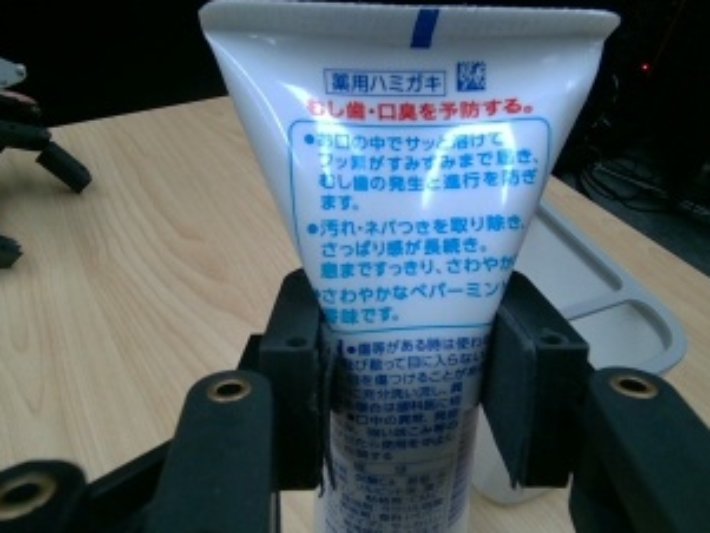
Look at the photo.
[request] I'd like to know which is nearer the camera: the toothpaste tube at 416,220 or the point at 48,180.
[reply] Between the toothpaste tube at 416,220 and the point at 48,180, the one that comes first in depth is the toothpaste tube at 416,220.
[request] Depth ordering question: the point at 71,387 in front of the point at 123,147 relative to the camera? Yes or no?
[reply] Yes
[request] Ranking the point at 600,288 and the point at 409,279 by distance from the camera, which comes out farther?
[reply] Between the point at 600,288 and the point at 409,279, the more distant from the lens is the point at 600,288.
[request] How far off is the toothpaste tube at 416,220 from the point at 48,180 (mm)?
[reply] As the crow flies, the point at 48,180 to the toothpaste tube at 416,220 is 447 mm.
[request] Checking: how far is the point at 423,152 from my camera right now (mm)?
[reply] Judging by eye, the point at 423,152 is 77 mm from the camera.
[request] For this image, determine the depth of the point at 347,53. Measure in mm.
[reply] The point at 347,53 lies at roughly 74 mm from the camera.
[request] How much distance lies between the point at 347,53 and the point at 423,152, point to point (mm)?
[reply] Measured point to point, the point at 347,53 and the point at 423,152 are 18 mm apart.
